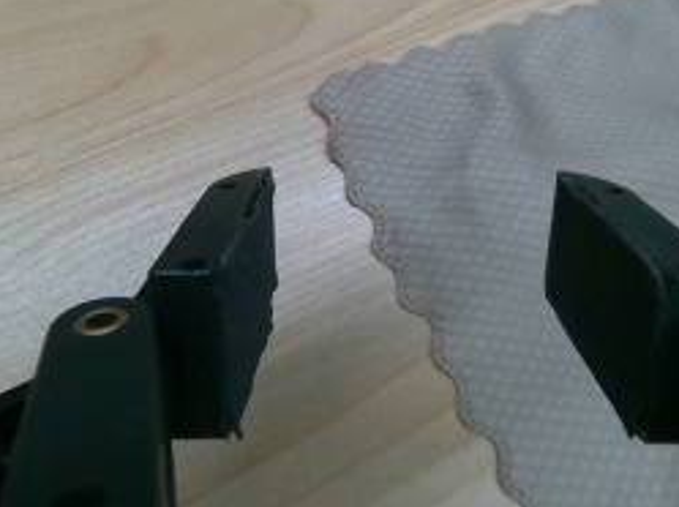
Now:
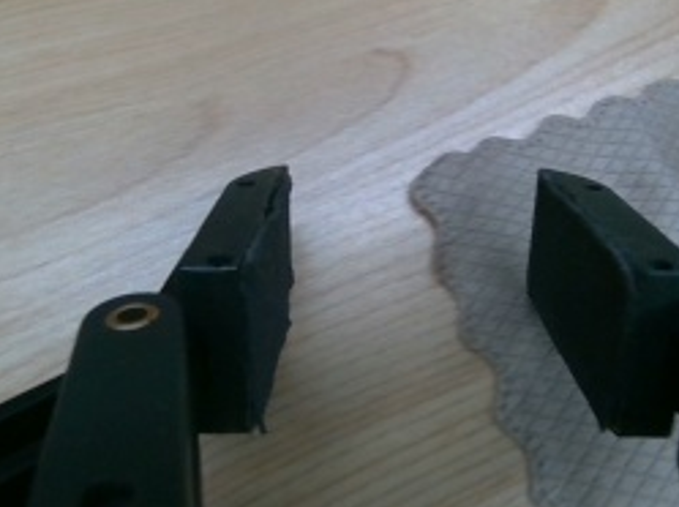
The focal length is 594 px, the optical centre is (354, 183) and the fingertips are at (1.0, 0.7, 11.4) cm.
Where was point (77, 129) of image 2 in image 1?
[48, 57]
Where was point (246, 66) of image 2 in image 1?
[182, 11]
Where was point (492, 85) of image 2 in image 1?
[373, 27]
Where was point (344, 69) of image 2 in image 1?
[260, 15]
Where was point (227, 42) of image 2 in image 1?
out of view
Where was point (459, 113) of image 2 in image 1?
[348, 45]
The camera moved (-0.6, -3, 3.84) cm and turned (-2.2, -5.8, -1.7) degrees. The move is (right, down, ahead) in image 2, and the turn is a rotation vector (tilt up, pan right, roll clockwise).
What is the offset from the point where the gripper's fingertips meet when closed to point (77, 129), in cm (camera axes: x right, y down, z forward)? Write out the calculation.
Match in image 1: (48, 57)
Lens distortion: small
Corrected for the turn = (48, 57) rotated by (2.2, 5.8, 1.7) degrees = (122, 31)
Disparity in y = 31 - 129 = -98 px
Pixels from centre = 31 - 183 = -152 px
Depth = (focal length * move down - pixels from centre * move ahead) / disparity = (594 * (-3) - (-152) * 3.84) / (-98) = (-1782 - (-583.68)) / (-98) = -1198.32 / (-98) = 12.2 cm
Right of the camera = (x - centre x) * depth / focal length = (77 - 354) * 12.2 / 594 = -5.7 cm
Down from the camera = (y - centre y) * depth / focal length = (129 - 183) * 12.2 / 594 = -1.1 cm
From the fingertips = (right, down, depth) - fingertips = (-5.7, -1.1, 12.2) - (1.0, 0.7, 11.4) = (-6.7, -1.8, 0.8) cm
Between the fingers? no
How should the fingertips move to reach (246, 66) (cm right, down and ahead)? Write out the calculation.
Match in image 1: (182, 11)
Lens distortion: small
Corrected for the turn = (182, 11) rotated by (2.2, 5.8, 1.7) degrees = (249, -14)
Disparity in y = -14 - 66 = -80 px
Pixels from centre = -14 - 183 = -197 px
Depth = (focal length * move down - pixels from centre * move ahead) / disparity = (594 * (-3) - (-197) * 3.84) / (-80) = (-1782 - (-756.48)) / (-80) = -1025.52 / (-80) = 12.8 cm
Right of the camera = (x - centre x) * depth / focal length = (246 - 354) * 12.8 / 594 = -2.3 cm
Down from the camera = (y - centre y) * depth / focal length = (66 - 183) * 12.8 / 594 = -2.5 cm
From the fingertips = (right, down, depth) - fingertips = (-2.3, -2.5, 12.8) - (1.0, 0.7, 11.4) = (-3.3, -3.2, 1.4) cm
Between the fingers? no
